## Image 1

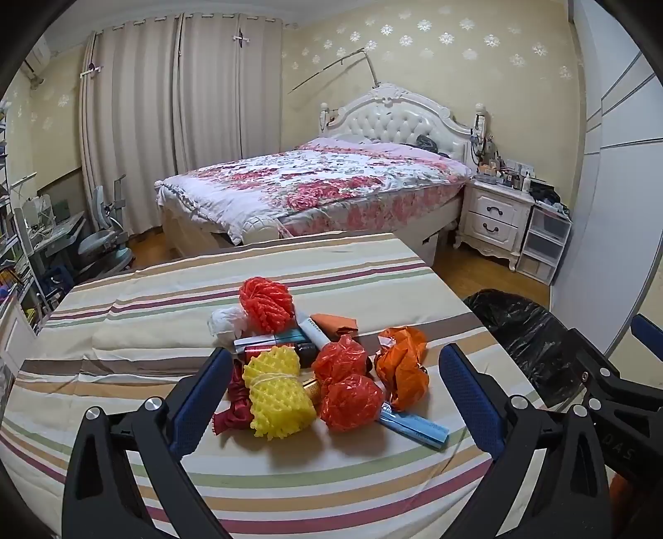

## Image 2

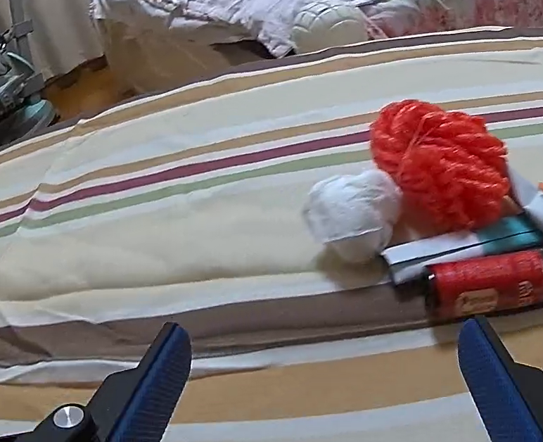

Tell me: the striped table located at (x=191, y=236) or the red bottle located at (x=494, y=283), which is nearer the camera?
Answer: the red bottle
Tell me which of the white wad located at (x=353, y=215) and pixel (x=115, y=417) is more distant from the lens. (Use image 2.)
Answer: the white wad located at (x=353, y=215)
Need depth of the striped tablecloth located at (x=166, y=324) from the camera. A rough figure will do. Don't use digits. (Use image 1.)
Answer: one foot
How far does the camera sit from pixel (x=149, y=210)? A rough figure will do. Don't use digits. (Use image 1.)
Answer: seven feet
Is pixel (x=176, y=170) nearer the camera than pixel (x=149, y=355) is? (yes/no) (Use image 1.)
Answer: no
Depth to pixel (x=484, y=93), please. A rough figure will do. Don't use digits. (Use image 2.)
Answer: one foot
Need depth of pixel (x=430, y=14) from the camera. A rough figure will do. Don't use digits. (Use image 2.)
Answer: two feet
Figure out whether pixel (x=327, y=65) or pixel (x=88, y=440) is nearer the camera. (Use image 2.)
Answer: pixel (x=88, y=440)
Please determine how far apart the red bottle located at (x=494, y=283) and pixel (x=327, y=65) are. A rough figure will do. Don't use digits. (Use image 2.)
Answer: one foot
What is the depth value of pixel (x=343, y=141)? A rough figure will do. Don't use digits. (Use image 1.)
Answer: eight feet
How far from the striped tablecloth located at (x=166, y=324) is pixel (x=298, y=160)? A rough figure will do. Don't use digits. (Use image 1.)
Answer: five feet
